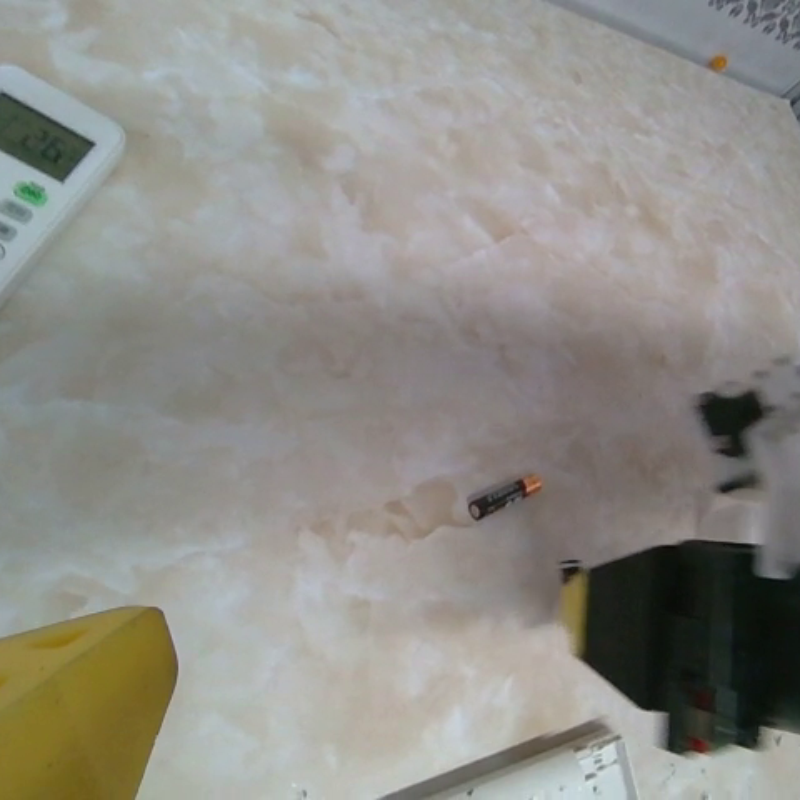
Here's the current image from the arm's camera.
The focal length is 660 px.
If the robot picked up the white remote control, it would carry it to the battery by moving it to the right in the frame.
Toward the battery, the white remote control must move in the image in this vertical direction: down.
